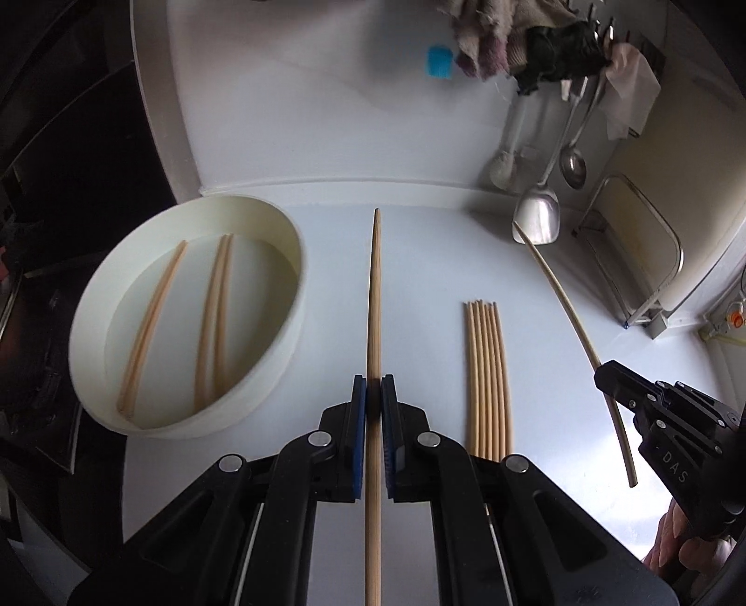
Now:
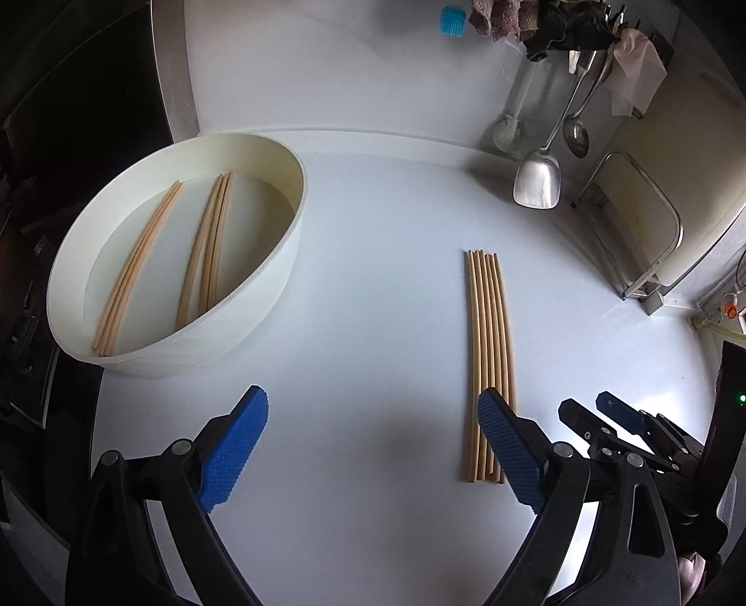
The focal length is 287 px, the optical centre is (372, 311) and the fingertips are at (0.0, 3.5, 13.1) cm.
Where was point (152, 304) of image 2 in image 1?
[169, 368]
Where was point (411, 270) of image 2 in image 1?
[412, 329]
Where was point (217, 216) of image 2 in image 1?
[224, 280]
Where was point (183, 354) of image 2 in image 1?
[205, 425]
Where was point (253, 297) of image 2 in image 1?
[264, 374]
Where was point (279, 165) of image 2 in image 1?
[279, 229]
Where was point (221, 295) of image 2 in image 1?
[234, 364]
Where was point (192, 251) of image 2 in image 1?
[204, 318]
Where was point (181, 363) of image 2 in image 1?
[203, 430]
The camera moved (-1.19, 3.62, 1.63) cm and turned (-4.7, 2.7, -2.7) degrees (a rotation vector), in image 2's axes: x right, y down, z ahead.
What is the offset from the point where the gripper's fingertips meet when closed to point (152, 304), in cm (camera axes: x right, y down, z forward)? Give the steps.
Same point in image 1: (169, 368)
Lens distortion: too large to triangulate
Estimated depth ~ 20.2 cm
Right of the camera ~ -19.8 cm
Down from the camera ~ -0.6 cm
From the fingertips = (right, down, depth) - fingertips = (-19.8, -0.6, 20.2) - (0.0, 3.5, 13.1) = (-19.8, -4.1, 7.1) cm
If I closed now, would that point be between the fingertips? no
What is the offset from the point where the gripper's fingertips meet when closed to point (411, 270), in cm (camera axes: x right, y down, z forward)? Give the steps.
Same point in image 1: (412, 329)
Lens distortion: small
Corrected for the turn = (412, 329) rotated by (4.7, -2.7, 2.7) degrees = (398, 307)
Disparity in y = 307 - 270 = 37 px
Pixels from centre = 307 - 311 = -4 px
Depth = (focal length * move down - pixels from centre * move ahead) / disparity = (287 * 3.62 - (-4) * 1.63) / 37 = (1038.94 - (-6.52)) / 37 = 1045.46 / 37 = 28.3 cm
Right of the camera = (x - centre x) * depth / focal length = (411 - 372) * 28.3 / 287 = 3.8 cm
Down from the camera = (y - centre y) * depth / focal length = (270 - 311) * 28.3 / 287 = -4.0 cm
From the fingertips = (right, down, depth) - fingertips = (3.8, -4.0, 28.3) - (0.0, 3.5, 13.1) = (3.8, -7.5, 15.2) cm
If I closed now, would that point be between the fingertips? no
